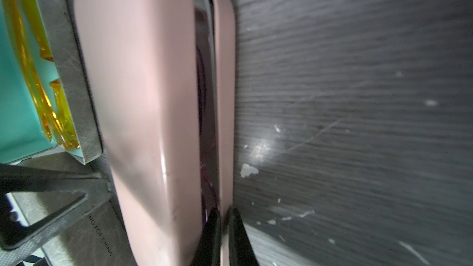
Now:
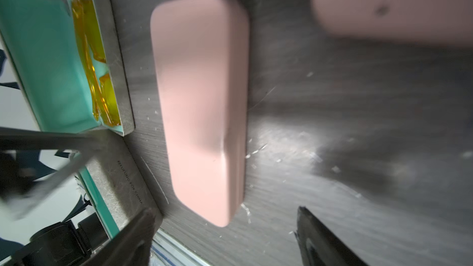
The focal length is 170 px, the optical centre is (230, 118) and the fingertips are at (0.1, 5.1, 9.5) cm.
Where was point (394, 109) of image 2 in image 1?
out of view
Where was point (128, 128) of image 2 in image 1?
[92, 154]
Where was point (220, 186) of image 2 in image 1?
out of view
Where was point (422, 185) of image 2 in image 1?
out of view
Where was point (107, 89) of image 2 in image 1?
[62, 100]
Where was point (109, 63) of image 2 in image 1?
[58, 63]
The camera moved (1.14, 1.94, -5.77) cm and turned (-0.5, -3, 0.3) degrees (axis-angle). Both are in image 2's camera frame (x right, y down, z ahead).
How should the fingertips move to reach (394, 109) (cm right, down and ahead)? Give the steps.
In image 1: out of view, so can't triangulate
Depth by eye ≈ 8.4 cm
Right of the camera = (x - centre x) · depth / focal length = (394 - 230) · 8.4 / 170 = 8.1 cm
Down from the camera = (y - centre y) · depth / focal length = (109 - 118) · 8.4 / 170 = -0.4 cm
Offset = (right, down, depth) - fingertips = (8.1, -0.4, 8.4) - (0.1, 5.1, 9.5) = (8.0, -5.5, -1.1) cm
Would the fingertips close on that exact spot? no
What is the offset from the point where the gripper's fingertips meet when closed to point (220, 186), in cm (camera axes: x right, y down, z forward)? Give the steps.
In image 1: out of view, so can't triangulate
Depth by eye ≈ 12.6 cm
Right of the camera ≈ -0.7 cm
Down from the camera ≈ 4.7 cm
Offset = (right, down, depth) - fingertips = (-0.7, 4.7, 12.6) - (0.1, 5.1, 9.5) = (-0.8, -0.4, 3.1) cm
Would the fingertips close on that exact spot? no
